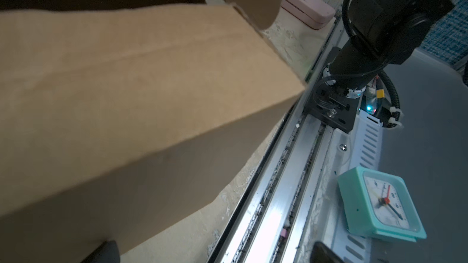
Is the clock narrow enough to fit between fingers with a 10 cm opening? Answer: yep
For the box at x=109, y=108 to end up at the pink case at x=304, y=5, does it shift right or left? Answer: right
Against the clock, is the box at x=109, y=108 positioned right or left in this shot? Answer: left
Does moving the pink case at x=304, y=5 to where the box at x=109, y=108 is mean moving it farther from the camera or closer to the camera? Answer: closer
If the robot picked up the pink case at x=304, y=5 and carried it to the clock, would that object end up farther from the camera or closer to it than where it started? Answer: closer
